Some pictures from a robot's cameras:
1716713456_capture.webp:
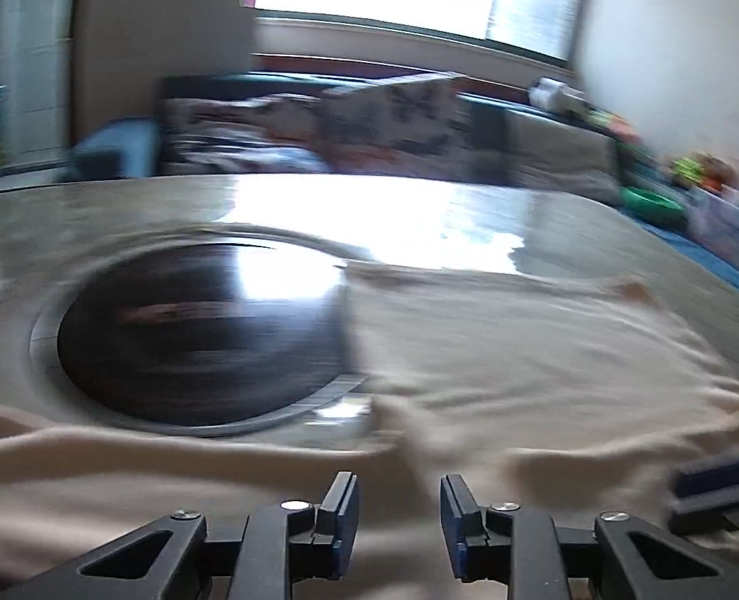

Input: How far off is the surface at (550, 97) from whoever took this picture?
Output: approx. 233 cm
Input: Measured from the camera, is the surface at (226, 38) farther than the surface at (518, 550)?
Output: yes
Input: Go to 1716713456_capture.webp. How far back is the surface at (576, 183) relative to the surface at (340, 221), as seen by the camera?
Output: approx. 167 cm
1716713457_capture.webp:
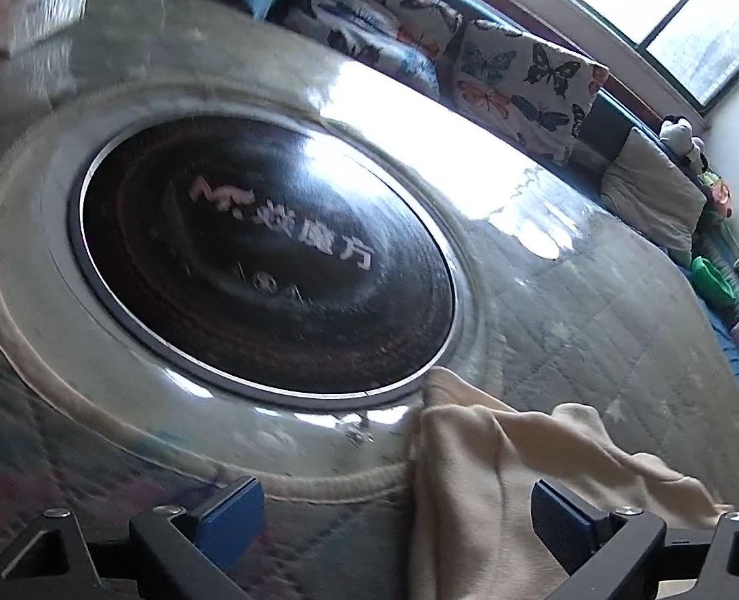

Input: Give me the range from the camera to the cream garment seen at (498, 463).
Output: approx. 21 cm
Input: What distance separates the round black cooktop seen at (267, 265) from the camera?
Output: approx. 25 cm
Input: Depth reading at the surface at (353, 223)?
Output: approx. 32 cm
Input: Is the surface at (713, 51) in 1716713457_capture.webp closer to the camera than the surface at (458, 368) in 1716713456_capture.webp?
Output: no
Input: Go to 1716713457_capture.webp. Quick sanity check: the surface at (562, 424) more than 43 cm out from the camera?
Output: no
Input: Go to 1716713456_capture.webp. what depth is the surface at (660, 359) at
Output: approx. 32 cm
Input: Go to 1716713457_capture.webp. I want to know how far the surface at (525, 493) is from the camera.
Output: approx. 20 cm
